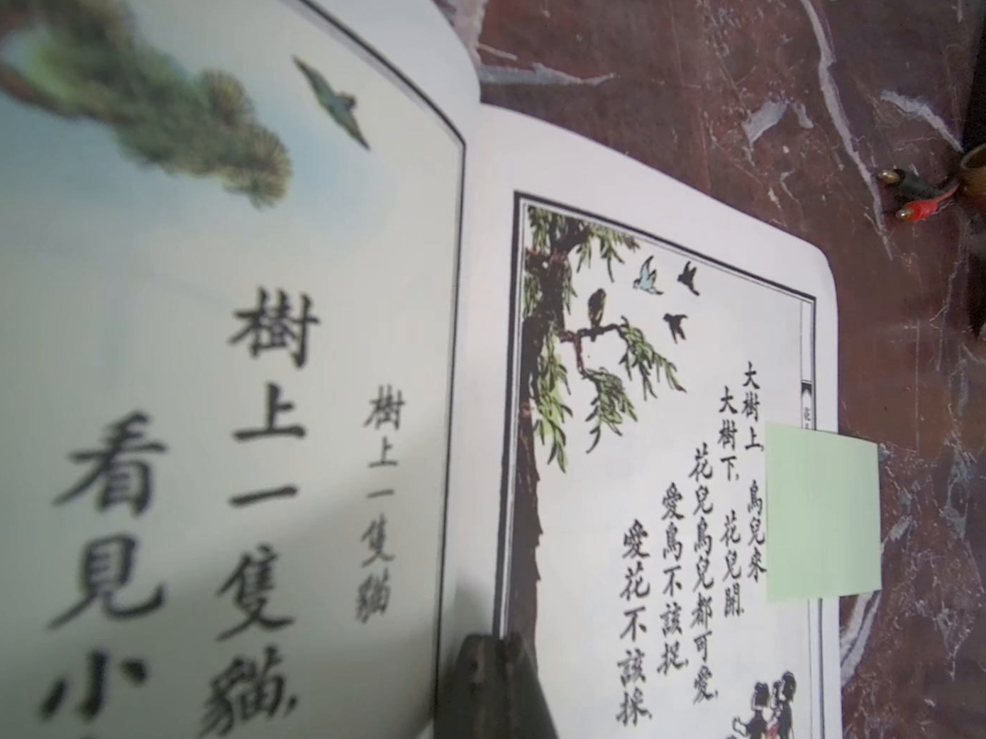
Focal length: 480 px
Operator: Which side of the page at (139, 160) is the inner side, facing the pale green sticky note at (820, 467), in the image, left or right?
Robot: right
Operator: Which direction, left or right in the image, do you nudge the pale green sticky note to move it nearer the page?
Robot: left
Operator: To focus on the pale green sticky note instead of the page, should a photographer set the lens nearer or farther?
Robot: farther
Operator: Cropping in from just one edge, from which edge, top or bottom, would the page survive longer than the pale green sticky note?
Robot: bottom
